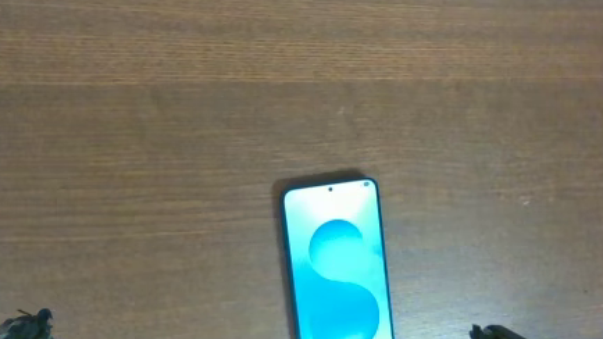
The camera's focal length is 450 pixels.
Estimate the true distance between the spot at pixel x=478, y=32 and the spot at pixel x=314, y=31.
(A) 0.09 metres
(B) 0.22 metres
(C) 0.34 metres
(D) 0.14 metres
-> D
the spot at pixel x=24, y=35 vs the spot at pixel x=478, y=32, which is further away
(A) the spot at pixel x=24, y=35
(B) the spot at pixel x=478, y=32
-> B
Nearer to camera: the spot at pixel x=206, y=72, or the spot at pixel x=481, y=188?
(A) the spot at pixel x=481, y=188
(B) the spot at pixel x=206, y=72
-> B
